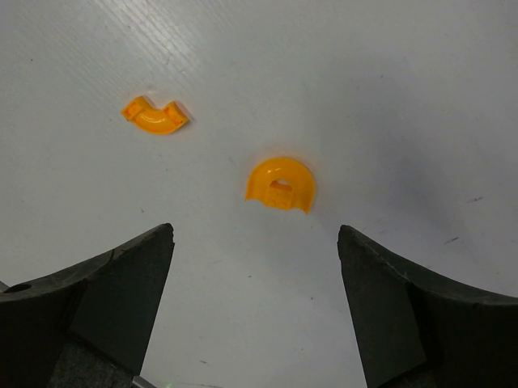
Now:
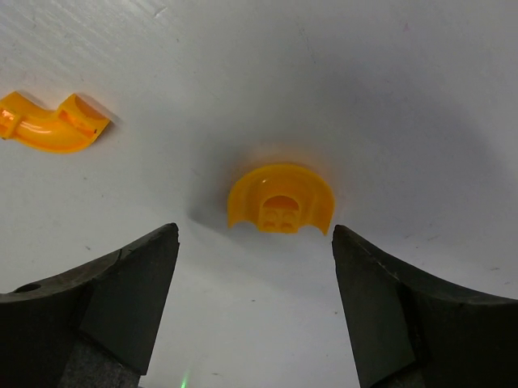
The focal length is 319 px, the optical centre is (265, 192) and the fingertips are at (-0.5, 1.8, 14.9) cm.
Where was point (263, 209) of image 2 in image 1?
[269, 188]
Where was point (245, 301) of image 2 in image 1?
[245, 276]
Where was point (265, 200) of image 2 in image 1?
[270, 182]
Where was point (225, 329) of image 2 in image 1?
[223, 306]
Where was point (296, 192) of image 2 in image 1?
[291, 178]
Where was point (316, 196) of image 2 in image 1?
[303, 183]
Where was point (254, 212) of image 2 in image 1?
[262, 191]
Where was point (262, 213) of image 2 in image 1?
[268, 192]
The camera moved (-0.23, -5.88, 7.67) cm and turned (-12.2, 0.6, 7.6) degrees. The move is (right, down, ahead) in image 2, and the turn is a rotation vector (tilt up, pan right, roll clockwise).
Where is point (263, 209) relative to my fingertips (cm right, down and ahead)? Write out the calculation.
Same point in image 1: (269, 188)
Lens distortion: small
Corrected for the turn = (269, 188) rotated by (12.2, -0.6, -7.6) degrees = (261, 119)
Disparity in y = 119 - 209 = -90 px
Pixels from centre = 119 - 192 = -73 px
Depth = (focal length × move down - pixels from centre × move ahead) / disparity = (319 × (-5.88) - (-73) × 7.67) / (-90) = (-1875.72 - (-559.91)) / (-90) = -1315.81 / (-90) = 14.6 cm
Right of the camera = (x - centre x) × depth / focal length = (263 - 265) × 14.6 / 319 = -0.1 cm
Down from the camera = (y - centre y) × depth / focal length = (209 - 192) × 14.6 / 319 = 0.8 cm
From the fingertips = (right, down, depth) - fingertips = (-0.1, 0.8, 14.6) - (-0.5, 1.8, 14.9) = (0.4, -1.0, -0.3) cm
Between the fingers? maybe
